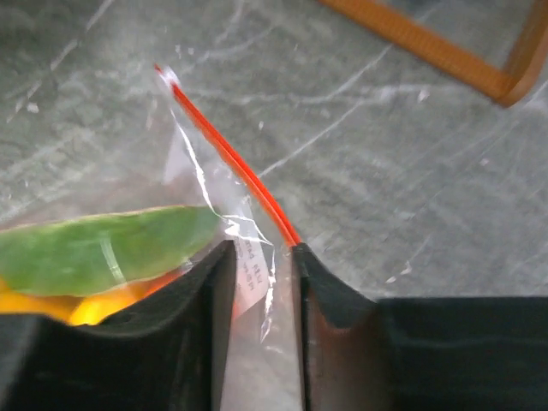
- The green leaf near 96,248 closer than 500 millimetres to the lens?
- yep
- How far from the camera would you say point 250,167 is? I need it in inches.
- Roughly 11.6 inches from the viewpoint.
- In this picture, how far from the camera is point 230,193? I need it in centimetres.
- Depth: 29.2 centimetres.
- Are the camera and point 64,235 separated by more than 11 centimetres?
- yep
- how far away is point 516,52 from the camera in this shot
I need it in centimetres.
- I'd say 31.4 centimetres.
